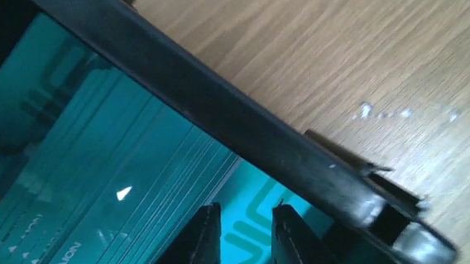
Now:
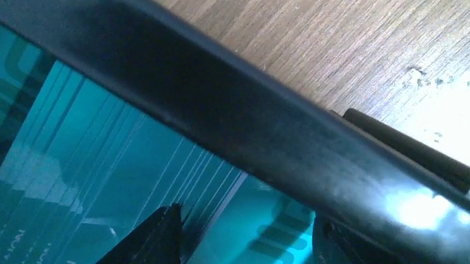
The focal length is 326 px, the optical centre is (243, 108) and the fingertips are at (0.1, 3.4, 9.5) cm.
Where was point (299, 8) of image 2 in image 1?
[276, 51]
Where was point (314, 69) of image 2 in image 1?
[286, 99]
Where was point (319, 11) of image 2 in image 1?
[292, 54]
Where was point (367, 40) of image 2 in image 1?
[329, 79]
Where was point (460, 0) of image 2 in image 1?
[400, 53]
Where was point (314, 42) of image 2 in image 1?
[287, 78]
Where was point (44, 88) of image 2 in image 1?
[71, 99]
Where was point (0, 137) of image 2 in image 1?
[28, 138]
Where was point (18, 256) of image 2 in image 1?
[33, 237]
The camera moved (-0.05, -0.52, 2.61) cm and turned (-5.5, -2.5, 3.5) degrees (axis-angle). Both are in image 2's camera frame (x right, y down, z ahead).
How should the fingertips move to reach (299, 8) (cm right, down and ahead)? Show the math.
Match in image 1: (276, 51)
Lens distortion: small, but the shift is too small to rely on once the turn is undone
Estimated depth ≈ 10.6 cm
Right of the camera = (x − centre x) × depth ÷ focal length = (299 − 243) × 10.6 ÷ 326 = 1.8 cm
Down from the camera = (y − centre y) × depth ÷ focal length = (8 − 108) × 10.6 ÷ 326 = -3.3 cm
From the fingertips = (right, down, depth) − fingertips = (1.8, -3.3, 10.6) − (0.1, 3.4, 9.5) = (1.7, -6.7, 1.1) cm
If I closed now, would that point be between the fingertips? no
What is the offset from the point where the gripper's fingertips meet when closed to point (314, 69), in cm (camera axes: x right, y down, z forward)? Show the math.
Match in image 1: (286, 99)
Lens distortion: small
Corrected for the turn = (286, 99) rotated by (5.5, 2.5, -3.5) degrees = (299, 64)
Parallax in x = 299 − 314 = -15 px
Pixels from centre = 299 − 243 = 56 px
Depth = (focal length × move right − pixels from centre × move ahead) ÷ parallax = (326 × (-0.05) − 56 × 2.61) ÷ (-15) = (-16.3 − 146.16) ÷ (-15) = -162.46 ÷ (-15) = 10.8 cm
Right of the camera = (x − centre x) × depth ÷ focal length = (314 − 243) × 10.8 ÷ 326 = 2.4 cm
Down from the camera = (y − centre y) × depth ÷ focal length = (69 − 108) × 10.8 ÷ 326 = -1.3 cm
From the fingertips = (right, down, depth) − fingertips = (2.4, -1.3, 10.8) − (0.1, 3.4, 9.5) = (2.3, -4.7, 1.3) cm
If I closed now, would that point be between the fingertips? no
